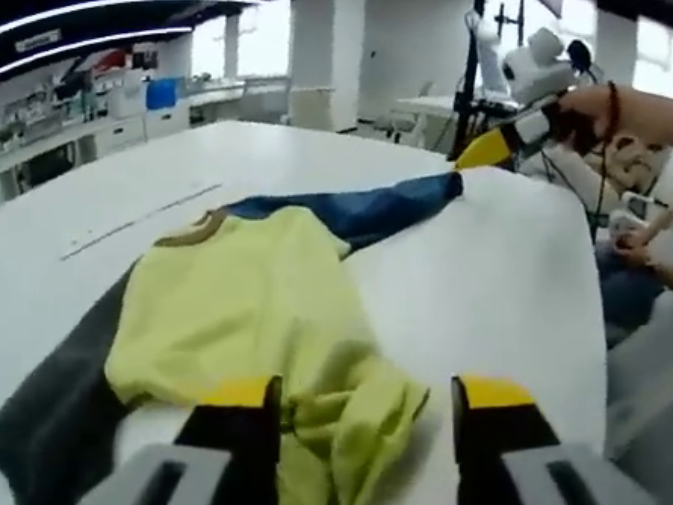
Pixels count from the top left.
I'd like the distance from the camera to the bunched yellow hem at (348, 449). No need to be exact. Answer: About 14 centimeters
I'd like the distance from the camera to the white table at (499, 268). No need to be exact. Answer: About 32 centimeters
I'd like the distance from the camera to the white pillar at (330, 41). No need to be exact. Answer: About 352 centimeters
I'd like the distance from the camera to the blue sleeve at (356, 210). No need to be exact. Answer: About 38 centimeters
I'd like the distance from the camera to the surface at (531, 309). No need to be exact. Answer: About 26 centimeters
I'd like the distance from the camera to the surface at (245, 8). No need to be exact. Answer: About 445 centimeters
